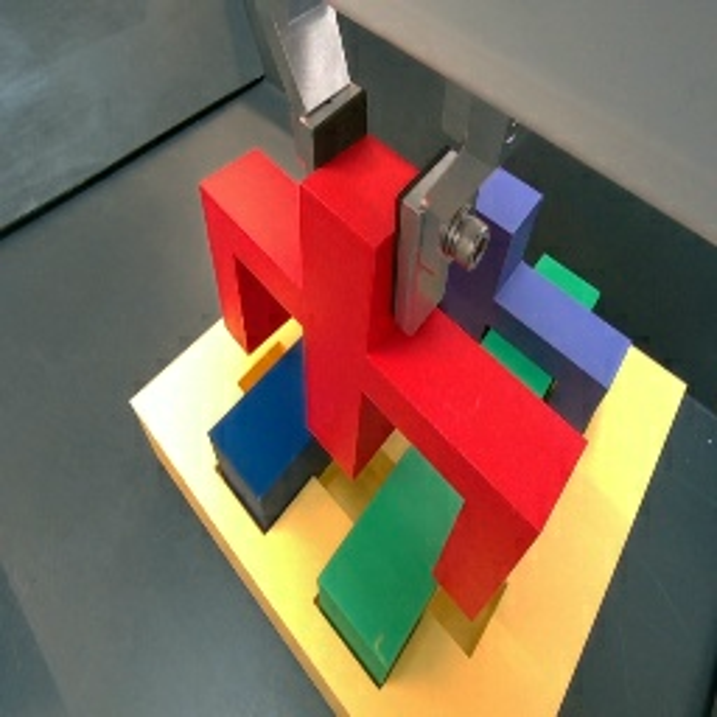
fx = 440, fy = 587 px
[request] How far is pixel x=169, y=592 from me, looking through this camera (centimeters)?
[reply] Estimated at 24.7 cm.
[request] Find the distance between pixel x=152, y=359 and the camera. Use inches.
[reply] 12.6 in.
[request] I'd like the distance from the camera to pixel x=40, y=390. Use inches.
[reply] 12.0 in, roughly.
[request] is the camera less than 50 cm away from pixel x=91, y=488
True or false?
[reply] True
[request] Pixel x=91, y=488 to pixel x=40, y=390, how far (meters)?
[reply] It comes to 0.077 m.
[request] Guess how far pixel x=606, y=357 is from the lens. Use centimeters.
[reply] Somewhere near 21.2 cm.
